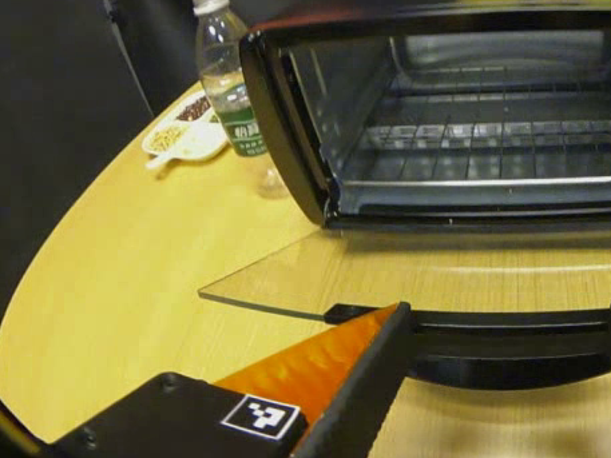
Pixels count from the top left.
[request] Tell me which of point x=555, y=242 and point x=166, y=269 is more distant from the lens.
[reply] Point x=166, y=269 lies farther out.
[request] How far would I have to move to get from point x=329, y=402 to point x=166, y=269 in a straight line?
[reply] Around 329 mm, point to point.
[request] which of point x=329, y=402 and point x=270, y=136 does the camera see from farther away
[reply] point x=270, y=136
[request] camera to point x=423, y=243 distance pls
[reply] Close to 313 mm.
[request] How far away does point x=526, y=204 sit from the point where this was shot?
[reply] 253 mm or so.
